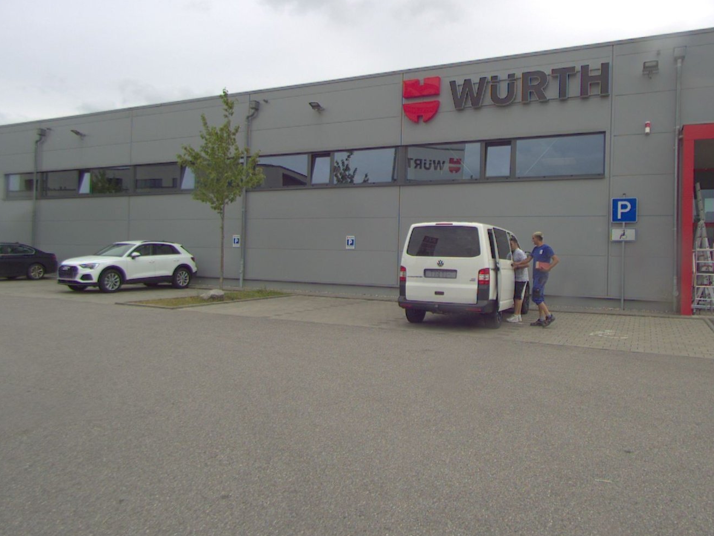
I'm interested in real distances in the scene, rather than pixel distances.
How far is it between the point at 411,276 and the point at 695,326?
5.60 metres

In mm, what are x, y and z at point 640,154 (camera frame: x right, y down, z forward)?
(7216, -2768, 13222)

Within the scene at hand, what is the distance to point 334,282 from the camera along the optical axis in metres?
17.7

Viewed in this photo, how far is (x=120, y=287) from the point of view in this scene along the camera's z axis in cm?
1717

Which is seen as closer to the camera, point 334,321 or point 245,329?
point 245,329

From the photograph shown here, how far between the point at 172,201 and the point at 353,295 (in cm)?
936

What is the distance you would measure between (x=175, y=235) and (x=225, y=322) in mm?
11989

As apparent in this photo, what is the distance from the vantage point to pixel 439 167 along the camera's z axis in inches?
2144

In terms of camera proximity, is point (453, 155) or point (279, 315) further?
point (453, 155)

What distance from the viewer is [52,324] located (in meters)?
9.71

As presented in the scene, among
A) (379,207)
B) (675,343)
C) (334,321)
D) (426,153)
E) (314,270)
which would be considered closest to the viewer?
(675,343)

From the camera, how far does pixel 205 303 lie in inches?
517

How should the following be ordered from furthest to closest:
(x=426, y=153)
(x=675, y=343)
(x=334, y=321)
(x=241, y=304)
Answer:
(x=426, y=153), (x=241, y=304), (x=334, y=321), (x=675, y=343)

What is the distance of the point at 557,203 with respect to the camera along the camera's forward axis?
1424 centimetres

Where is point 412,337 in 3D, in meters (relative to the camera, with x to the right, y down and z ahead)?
(0.93, 1.10, 8.94)

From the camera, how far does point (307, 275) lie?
1813 centimetres

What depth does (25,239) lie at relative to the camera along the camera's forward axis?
2533 centimetres

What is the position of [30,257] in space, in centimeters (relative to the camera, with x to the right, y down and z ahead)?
(-1323, -43, 2265)

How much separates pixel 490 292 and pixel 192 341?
17.4 ft

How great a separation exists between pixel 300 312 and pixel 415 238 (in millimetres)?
2949

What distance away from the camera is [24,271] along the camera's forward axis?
72.8 feet

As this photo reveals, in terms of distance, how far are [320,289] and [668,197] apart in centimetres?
1016
